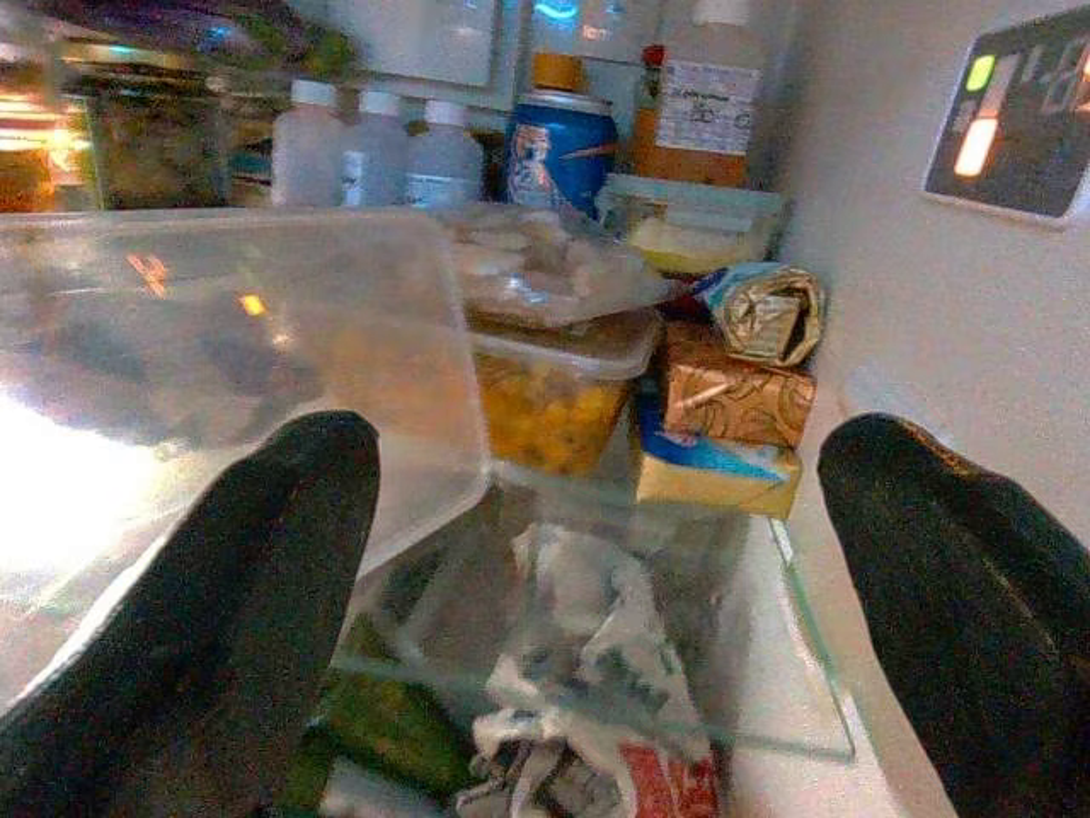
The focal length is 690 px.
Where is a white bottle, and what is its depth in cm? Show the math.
Location: (445, 178)
Edges: (409, 154), (482, 154)
Apparent size = 482 - 409 = 73 px
Actual size: about 4.2 cm
Distance = focal length * actual size / apparent size = 690 * 4.2 / 73 = 39.7 cm
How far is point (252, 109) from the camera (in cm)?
37.5
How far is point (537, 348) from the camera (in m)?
0.289
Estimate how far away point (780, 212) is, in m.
0.368
